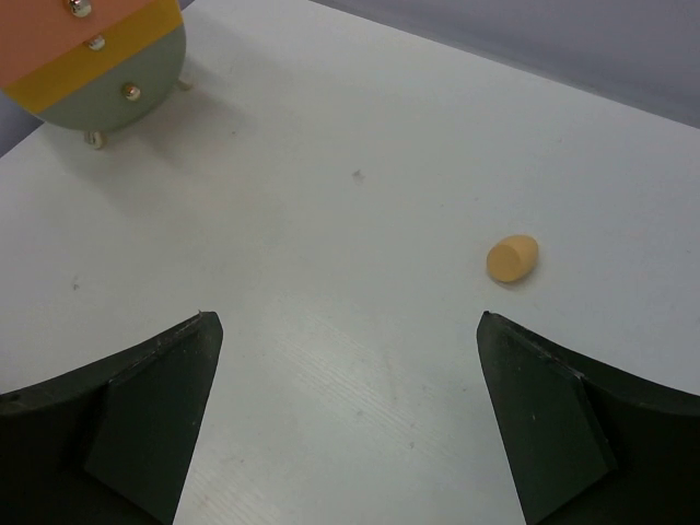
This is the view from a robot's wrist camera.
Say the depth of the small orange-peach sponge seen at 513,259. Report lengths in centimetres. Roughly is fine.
41

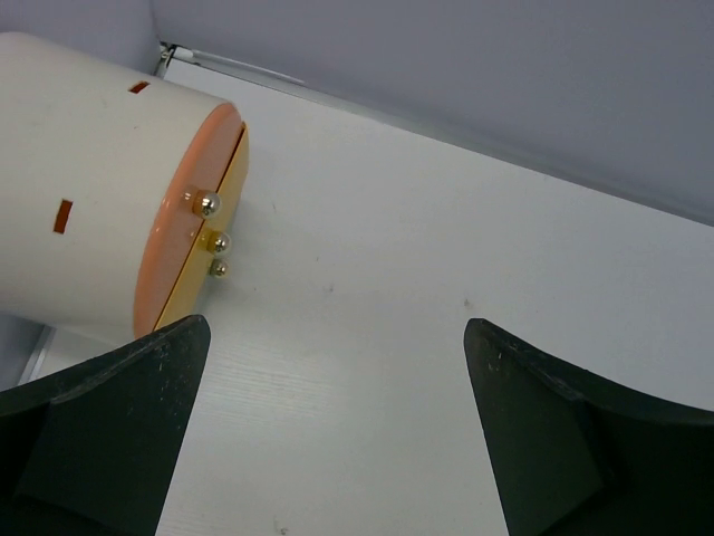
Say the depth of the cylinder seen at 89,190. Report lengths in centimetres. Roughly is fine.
27

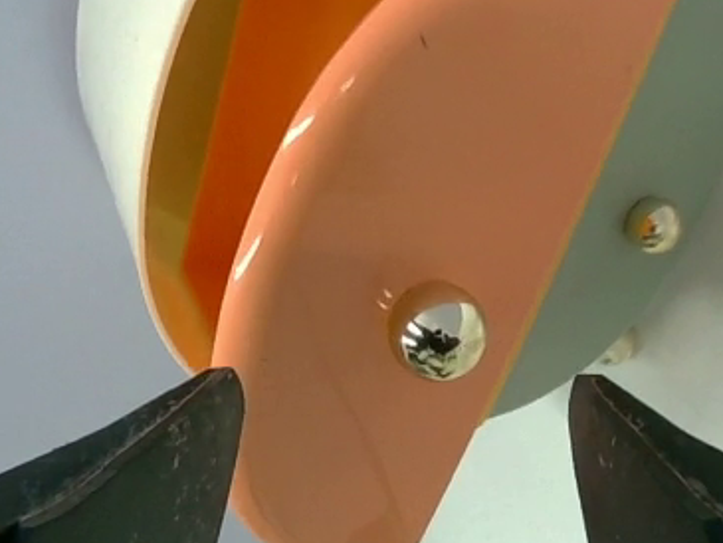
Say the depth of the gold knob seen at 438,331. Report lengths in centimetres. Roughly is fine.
18

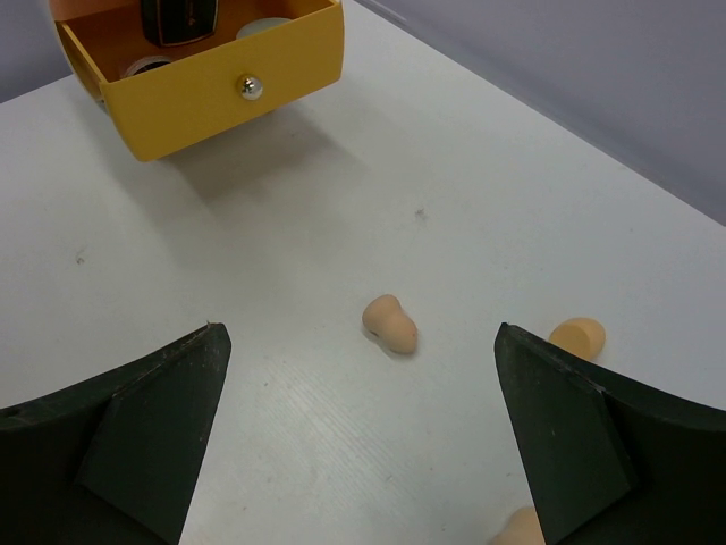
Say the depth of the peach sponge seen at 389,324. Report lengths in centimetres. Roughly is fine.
39

